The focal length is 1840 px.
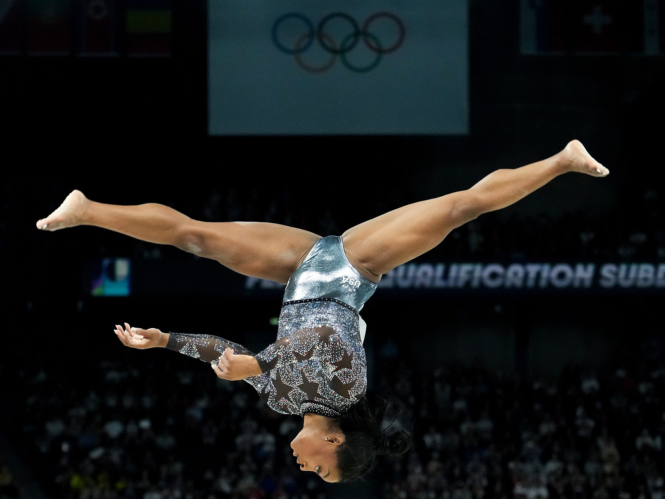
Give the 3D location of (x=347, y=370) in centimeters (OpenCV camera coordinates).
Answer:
(8, 66, 1009)

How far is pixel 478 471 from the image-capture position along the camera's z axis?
95.3 feet

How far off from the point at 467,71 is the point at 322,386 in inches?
999

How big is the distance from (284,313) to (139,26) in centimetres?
2427

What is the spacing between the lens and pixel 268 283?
34377 mm

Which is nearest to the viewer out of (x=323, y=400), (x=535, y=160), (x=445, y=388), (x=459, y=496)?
(x=323, y=400)

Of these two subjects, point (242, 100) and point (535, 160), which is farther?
point (535, 160)

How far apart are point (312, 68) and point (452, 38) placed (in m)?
2.84

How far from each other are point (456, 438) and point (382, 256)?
800 inches

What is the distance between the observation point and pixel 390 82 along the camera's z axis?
35.4m

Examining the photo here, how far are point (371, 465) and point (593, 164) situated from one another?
2.21 metres

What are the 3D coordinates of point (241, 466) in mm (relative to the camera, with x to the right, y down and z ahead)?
(-1454, 3466, 29268)

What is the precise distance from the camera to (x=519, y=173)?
10.6 metres

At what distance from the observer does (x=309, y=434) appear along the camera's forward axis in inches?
401

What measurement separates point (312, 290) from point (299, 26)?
81.0ft

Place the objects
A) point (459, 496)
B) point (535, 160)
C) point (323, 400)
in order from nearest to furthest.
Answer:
point (323, 400), point (459, 496), point (535, 160)

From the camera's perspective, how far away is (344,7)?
35.0 m

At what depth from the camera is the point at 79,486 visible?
28.6 meters

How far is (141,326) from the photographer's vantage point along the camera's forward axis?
3938 cm

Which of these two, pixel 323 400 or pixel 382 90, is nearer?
pixel 323 400

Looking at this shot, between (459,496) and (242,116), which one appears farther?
(242,116)

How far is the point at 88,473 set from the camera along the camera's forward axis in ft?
94.4

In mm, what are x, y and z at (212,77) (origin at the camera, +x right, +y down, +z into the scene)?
(-2304, -3302, 35191)
